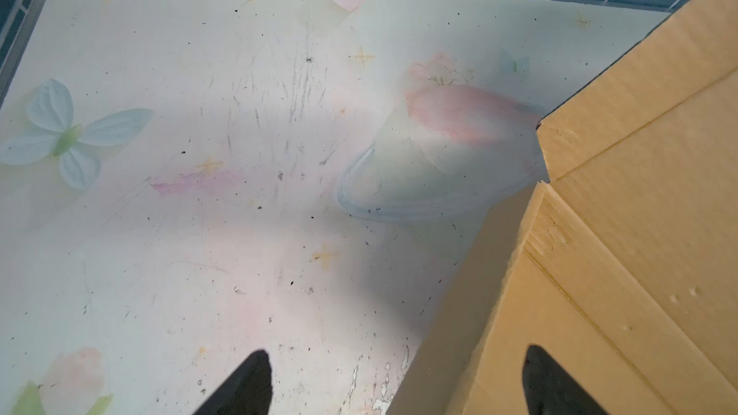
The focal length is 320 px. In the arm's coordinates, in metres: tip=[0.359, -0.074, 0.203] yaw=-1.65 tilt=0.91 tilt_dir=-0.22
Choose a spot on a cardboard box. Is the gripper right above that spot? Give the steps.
Cardboard box: at (676, 267)
Going straight down, the gripper lands at: (349, 344)
Error right in the image ≈ 0.215 m
Error up in the image ≈ 0.043 m
Image right, in the arm's axes = (cos(yaw), sin(yaw)) = (cos(-1.65), sin(-1.65)) = (-0.079, -0.997)
Image up, in the arm's axes = (-sin(yaw), cos(yaw)) = (0.997, -0.079)
Move = error right · image right + error up · image up = 0.215 · (-0.079, -0.997) + 0.043 · (0.997, -0.079) = (0.026, -0.218) m
Target = tip + move = (0.359, -0.074) + (0.026, -0.218) = (0.385, -0.292) m
Length of the move = √(0.026² + (-0.218)²) = 0.220 m
Lined up (within 0.02 m)? 0.220 ≥ 0.02, so no
